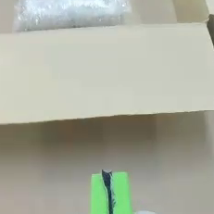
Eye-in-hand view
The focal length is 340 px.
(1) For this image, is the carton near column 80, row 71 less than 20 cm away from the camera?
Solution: No
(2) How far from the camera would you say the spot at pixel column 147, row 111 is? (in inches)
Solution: 14.8 in
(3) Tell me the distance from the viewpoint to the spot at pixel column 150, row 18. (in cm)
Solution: 55.5 cm
